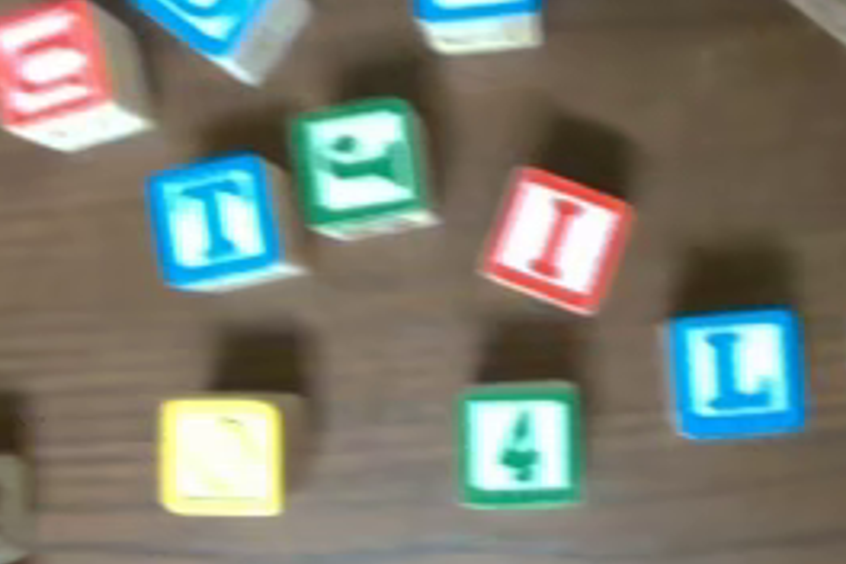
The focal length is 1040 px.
<question>How far should the jaws open to grab the yellow block near <222, 431> in millimeters? Leave out the unit.</question>
<answer>34</answer>
<question>Depth estimate for the yellow block near <222, 431>, please. Report lengths in millimeters. Leave out the unit.</question>
<answer>273</answer>
